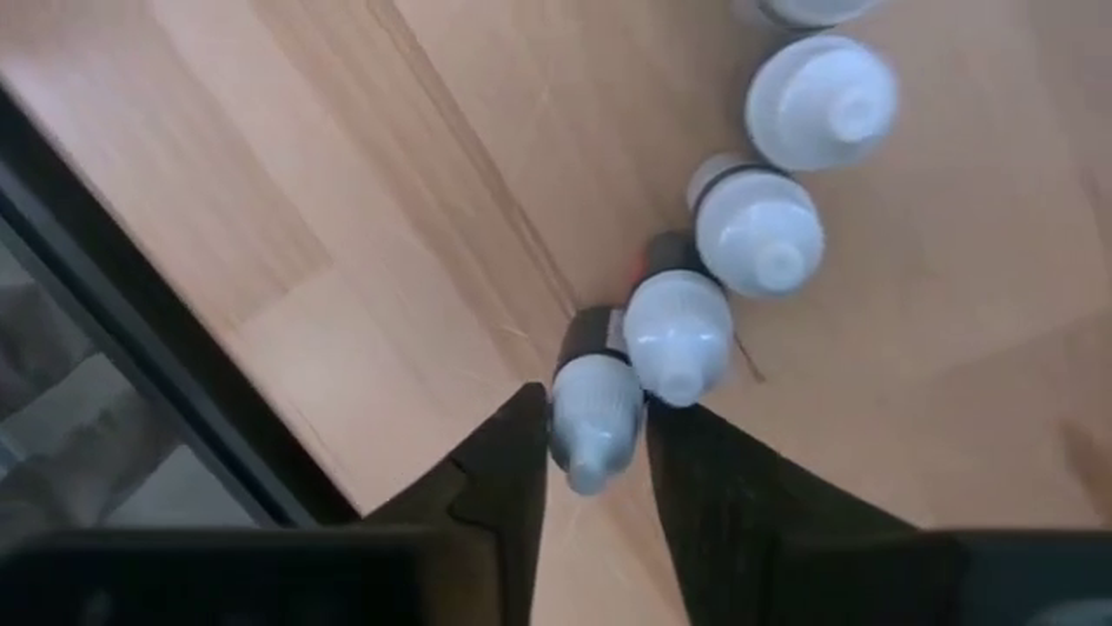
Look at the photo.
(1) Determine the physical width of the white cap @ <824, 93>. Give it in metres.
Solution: About 0.019 metres, judging by the image.
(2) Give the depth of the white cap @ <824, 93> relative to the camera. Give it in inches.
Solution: The white cap @ <824, 93> sits about 2.7 inches away.
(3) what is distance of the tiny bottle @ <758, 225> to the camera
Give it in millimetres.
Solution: About 75 millimetres.
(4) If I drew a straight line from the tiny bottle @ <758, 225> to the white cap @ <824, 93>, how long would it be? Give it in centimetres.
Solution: Around 1.7 centimetres, point to point.
